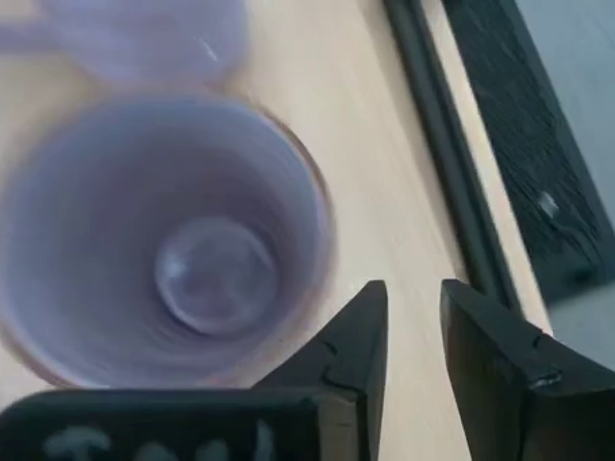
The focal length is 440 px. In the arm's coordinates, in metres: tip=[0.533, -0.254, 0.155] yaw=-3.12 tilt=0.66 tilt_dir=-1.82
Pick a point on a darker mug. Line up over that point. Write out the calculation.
Darker mug: at (168, 246)
Where the gripper would land: (343, 319)
Offset right in the picture ≈ -0.085 m
Offset up in the picture ≈ 0.031 m
Picture right, in the arm's axes = (cos(yaw), sin(yaw)) = (cos(-3.12), sin(-3.12)) = (-1.000, -0.022)
Picture up, in the arm's axes = (-sin(yaw), cos(yaw)) = (0.022, -1.000)
Move = offset right × picture right + offset up × picture up = -0.085 × (-1.000, -0.022) + 0.031 × (0.022, -1.000) = (0.086, -0.029) m
Goal = tip + move = (0.533, -0.254) + (0.086, -0.029) = (0.619, -0.283) m
Length of the move = √(0.086² + (-0.029)²) = 0.091 m
Lined up before moving (within 0.02 m)? 0.091 ≥ 0.02, so no
